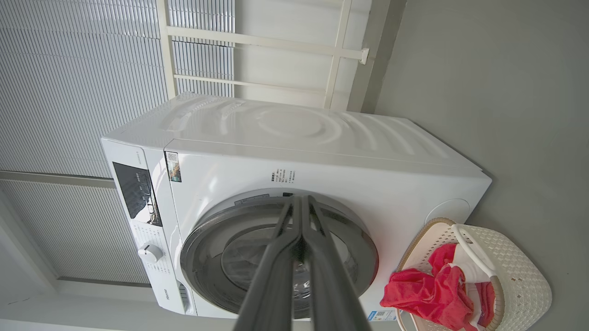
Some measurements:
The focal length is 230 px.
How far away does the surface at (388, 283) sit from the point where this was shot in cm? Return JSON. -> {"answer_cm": 57.4}
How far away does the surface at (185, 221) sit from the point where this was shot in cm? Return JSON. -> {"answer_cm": 49.5}
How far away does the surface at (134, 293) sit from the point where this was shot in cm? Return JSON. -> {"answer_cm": 176.9}
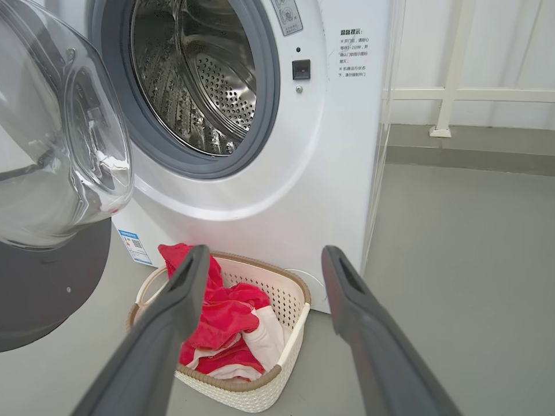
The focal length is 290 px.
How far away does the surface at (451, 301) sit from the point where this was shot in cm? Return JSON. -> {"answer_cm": 57.5}
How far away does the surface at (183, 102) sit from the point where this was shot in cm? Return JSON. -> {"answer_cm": 67.0}
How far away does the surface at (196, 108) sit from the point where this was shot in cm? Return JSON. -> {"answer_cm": 69.5}
